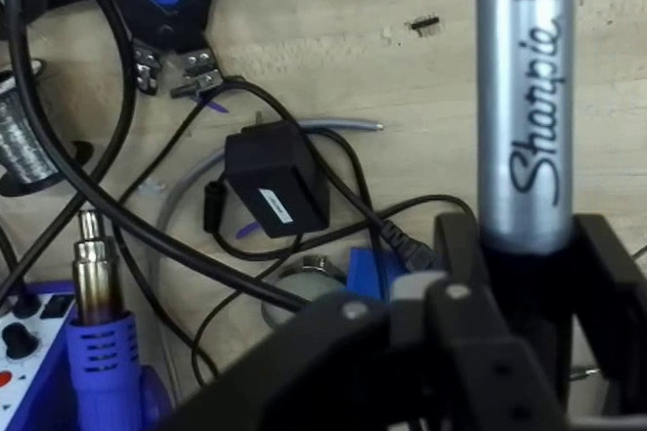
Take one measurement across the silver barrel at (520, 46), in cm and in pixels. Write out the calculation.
True span ≈ 1.9 cm
Edges: (477, 46), (573, 46)
Span in the image = 573 − 477 = 96 px
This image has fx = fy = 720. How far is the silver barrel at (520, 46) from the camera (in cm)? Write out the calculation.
Distance = focal length × true span / span in the image = 720 × 1.9 / 96 = 14.2 cm
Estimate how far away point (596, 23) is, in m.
0.378
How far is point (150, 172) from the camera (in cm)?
42.7
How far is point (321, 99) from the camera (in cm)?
40.5
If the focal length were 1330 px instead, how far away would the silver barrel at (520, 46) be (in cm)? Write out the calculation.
Distance = focal length × true span / span in the image = 1330 × 1.9 / 96 = 26.3 cm
